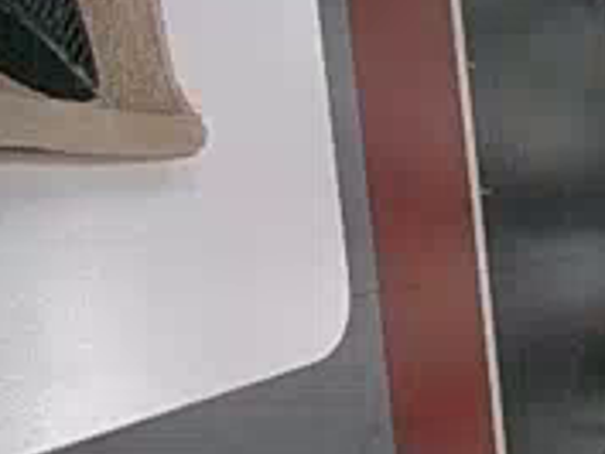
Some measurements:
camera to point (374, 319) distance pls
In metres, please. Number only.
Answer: 2.086
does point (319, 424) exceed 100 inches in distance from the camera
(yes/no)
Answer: No.
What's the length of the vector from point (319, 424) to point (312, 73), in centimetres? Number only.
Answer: 148.8
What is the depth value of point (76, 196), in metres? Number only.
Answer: 0.281
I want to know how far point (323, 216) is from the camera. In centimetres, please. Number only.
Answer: 40.7
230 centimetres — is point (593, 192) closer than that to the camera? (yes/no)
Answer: No.
